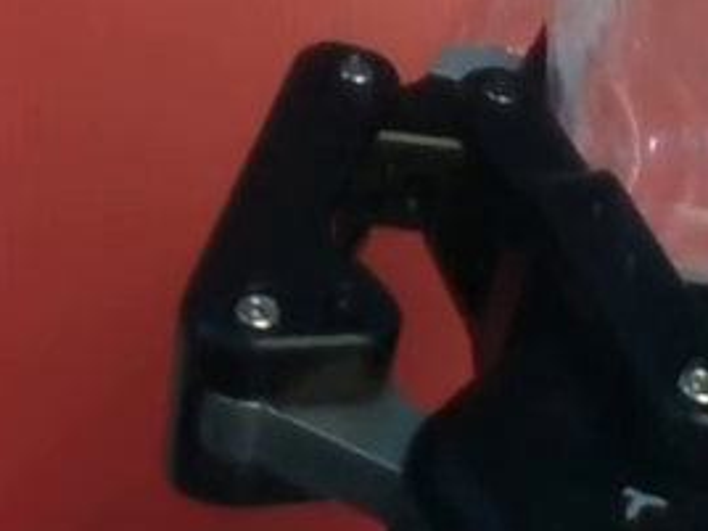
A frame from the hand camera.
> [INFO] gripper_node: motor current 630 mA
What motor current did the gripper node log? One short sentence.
The gripper node logged a motor current of 630 mA.
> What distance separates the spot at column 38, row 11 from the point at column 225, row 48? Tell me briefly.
That's roughly 1.8 in.
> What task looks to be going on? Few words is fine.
Possibly handling a clear, shiny object; not certain.
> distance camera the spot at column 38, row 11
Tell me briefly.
It's about 15.7 in away.
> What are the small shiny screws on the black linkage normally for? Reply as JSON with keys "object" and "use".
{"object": "screw", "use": "fastening parts together"}
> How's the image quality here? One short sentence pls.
It's soft and a bit blurry, with dim lighting that hides detail in the dark parts.
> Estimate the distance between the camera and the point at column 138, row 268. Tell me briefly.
Around 15.7 in.
